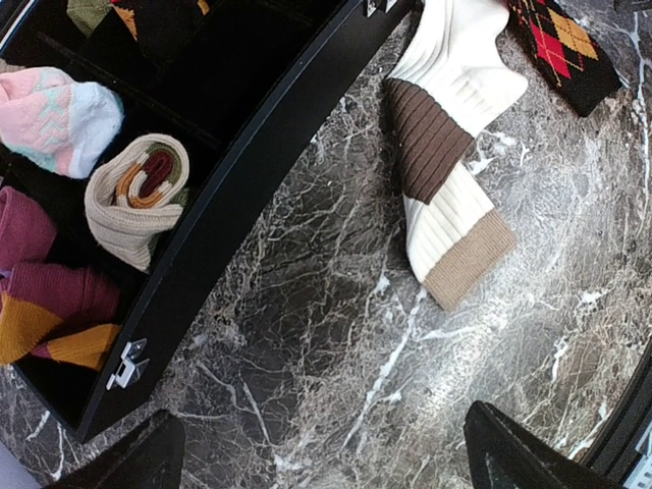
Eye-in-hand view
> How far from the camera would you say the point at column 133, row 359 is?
About 5.7 inches from the camera.
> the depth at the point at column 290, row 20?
6.3 inches from the camera.
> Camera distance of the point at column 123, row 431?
It's 8.5 inches away.
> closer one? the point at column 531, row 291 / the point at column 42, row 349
I'd say the point at column 42, row 349.
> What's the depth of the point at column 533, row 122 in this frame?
Approximately 7.8 inches.
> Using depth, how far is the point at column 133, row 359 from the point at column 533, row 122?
Best guess: 10.9 inches.
